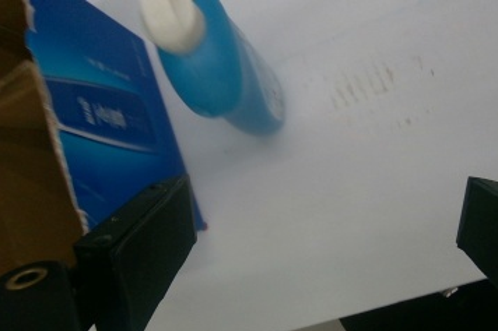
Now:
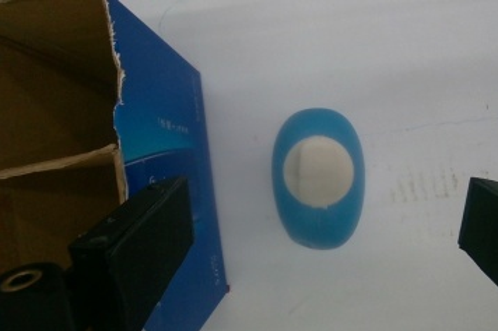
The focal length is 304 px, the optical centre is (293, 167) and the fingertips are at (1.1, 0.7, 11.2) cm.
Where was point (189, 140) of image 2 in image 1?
[132, 86]
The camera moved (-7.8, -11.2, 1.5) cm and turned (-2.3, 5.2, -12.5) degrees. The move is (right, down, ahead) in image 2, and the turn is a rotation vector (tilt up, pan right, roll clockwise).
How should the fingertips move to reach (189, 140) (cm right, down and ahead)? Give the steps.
Same point in image 1: (132, 86)
Lens distortion: small
Corrected for the turn = (132, 86) rotated by (2.3, -5.2, 12.5) degrees = (117, 30)
Shift in y = 30 - 140 = -110 px
Pixels from centre = 30 - 167 = -137 px
Depth = (focal length * move down - pixels from centre * move ahead) / shift = (304 * (-11.2) - (-137) * 1.5) / (-110) = (-3404.8 - (-205.5)) / (-110) = -3199.3 / (-110) = 29.1 cm
Right of the camera = (x - centre x) * depth / focal length = (189 - 293) * 29.1 / 304 = -10.0 cm
Down from the camera = (y - centre y) * depth / focal length = (140 - 167) * 29.1 / 304 = -2.6 cm
From the fingertips = (right, down, depth) - fingertips = (-10.0, -2.6, 29.1) - (1.1, 0.7, 11.2) = (-11.1, -3.3, 17.9) cm
If I closed now, would that point be between the fingertips? no
